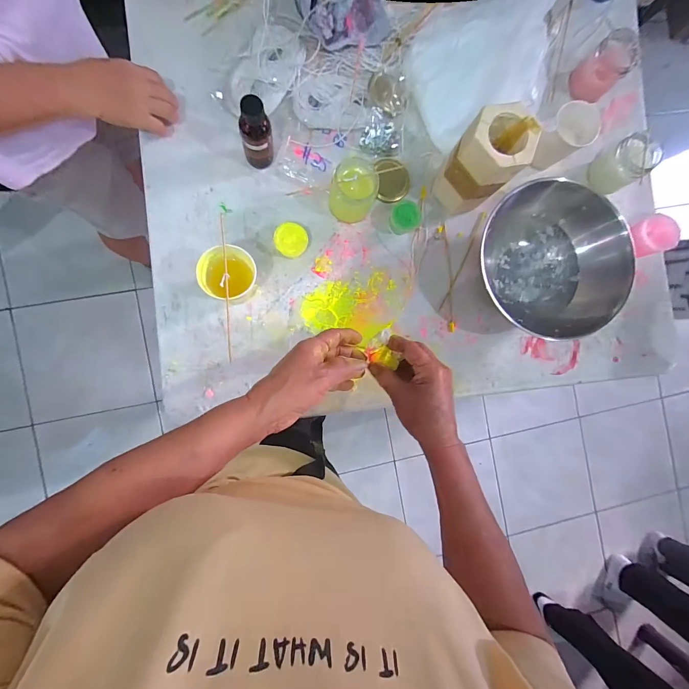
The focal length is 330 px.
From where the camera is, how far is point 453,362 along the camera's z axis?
0.558 metres

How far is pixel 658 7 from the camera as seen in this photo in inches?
45.69

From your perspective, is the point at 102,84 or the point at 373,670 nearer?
the point at 373,670

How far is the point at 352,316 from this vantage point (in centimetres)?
54.4

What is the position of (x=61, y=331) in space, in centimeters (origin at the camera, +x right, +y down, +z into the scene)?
(-96.9, -4.3, 111.8)

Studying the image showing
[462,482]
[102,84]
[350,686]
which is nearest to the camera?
[350,686]

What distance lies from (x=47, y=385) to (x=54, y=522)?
119.2 centimetres

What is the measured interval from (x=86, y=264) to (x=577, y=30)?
1.566 meters

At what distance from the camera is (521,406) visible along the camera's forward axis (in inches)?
52.22

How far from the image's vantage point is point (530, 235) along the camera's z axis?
1.810 feet

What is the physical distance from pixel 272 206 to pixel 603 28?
663 millimetres

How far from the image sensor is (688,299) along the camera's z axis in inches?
29.23

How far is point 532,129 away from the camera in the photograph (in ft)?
1.380

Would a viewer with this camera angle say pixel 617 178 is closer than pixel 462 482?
No

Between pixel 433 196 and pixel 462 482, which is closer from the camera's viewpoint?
pixel 462 482

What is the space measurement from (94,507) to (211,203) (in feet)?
1.420

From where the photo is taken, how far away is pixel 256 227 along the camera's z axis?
52.1 cm

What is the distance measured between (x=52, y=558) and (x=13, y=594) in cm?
2.5

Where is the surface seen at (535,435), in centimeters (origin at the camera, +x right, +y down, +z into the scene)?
(80.0, 38.0, 136.9)

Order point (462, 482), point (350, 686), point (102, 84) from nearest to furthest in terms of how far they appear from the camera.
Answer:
point (350, 686), point (462, 482), point (102, 84)

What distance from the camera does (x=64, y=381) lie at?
113.5 cm

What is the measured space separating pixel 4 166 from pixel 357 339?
1.673 ft

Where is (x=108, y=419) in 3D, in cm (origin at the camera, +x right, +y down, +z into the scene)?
(-86.5, 27.6, 119.5)
